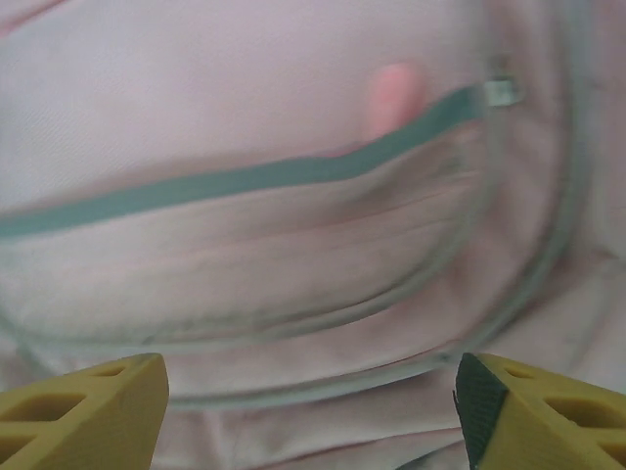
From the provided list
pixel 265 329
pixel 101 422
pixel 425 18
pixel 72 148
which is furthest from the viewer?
pixel 72 148

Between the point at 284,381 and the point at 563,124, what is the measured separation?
123mm

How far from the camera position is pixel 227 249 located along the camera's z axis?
0.137 meters

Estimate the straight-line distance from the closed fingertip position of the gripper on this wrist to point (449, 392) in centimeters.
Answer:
5.4

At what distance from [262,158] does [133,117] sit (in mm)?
59

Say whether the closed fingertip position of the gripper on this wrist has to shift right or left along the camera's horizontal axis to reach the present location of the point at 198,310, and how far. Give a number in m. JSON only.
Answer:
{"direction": "left", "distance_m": 0.042}

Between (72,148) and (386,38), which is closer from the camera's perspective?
(386,38)

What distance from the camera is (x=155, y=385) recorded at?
88 millimetres

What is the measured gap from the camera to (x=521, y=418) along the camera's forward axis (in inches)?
2.64

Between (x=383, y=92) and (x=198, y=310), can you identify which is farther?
(x=198, y=310)

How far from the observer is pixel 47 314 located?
0.163 m

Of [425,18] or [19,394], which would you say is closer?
[19,394]

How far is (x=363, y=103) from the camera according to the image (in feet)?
0.384

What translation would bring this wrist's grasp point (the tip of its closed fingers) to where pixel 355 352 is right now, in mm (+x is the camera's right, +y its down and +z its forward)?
(14, 6, 36)

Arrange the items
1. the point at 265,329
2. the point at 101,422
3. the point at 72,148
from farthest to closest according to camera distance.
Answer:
the point at 72,148, the point at 265,329, the point at 101,422

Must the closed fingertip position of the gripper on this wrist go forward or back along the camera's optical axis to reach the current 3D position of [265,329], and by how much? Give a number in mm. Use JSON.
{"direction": "forward", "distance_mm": 43}

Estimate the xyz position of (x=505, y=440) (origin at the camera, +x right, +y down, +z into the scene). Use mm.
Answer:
(37, 39, 72)

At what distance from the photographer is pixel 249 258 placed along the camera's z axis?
0.135 meters

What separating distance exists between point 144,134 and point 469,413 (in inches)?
5.48

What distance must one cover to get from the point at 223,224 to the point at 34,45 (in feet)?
0.414

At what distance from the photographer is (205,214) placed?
0.445 ft

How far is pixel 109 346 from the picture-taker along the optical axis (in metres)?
0.155

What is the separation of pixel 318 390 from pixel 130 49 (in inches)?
5.76

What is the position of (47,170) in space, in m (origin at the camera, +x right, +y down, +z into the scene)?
(-0.113, -0.027, 0.164)

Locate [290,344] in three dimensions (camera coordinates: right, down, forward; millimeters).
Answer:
(-7, 39, 136)

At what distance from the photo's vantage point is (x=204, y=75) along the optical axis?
13.6cm

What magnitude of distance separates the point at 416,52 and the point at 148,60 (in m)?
0.099
